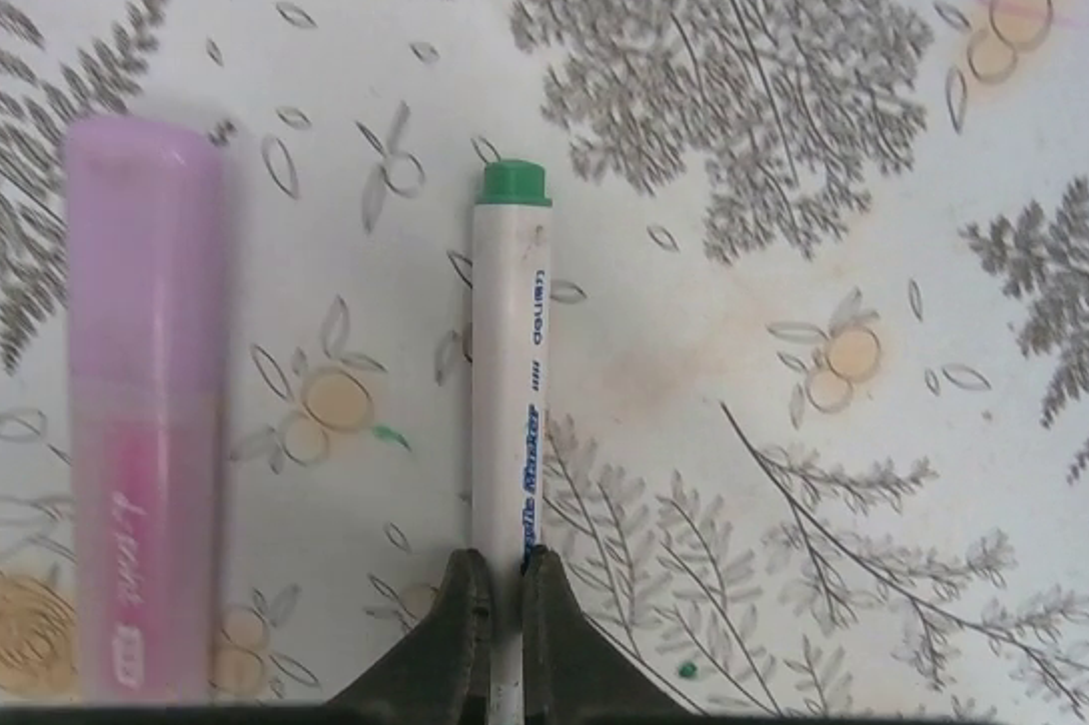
I'd like the distance from the camera to the green cap at pixel (511, 183). I need it in centimeters.

12.6 cm

the small lilac cap at pixel (143, 179), width
I need it in centimeters.

2.4 cm

Can you tell how far the small lilac cap at pixel (143, 179) is from the camera? I need it in centimeters.

11.8 cm

Quick check: how far is the small lilac cap at pixel (143, 179) from the green cap at pixel (511, 183)? I need it in centimeters.

5.6 cm

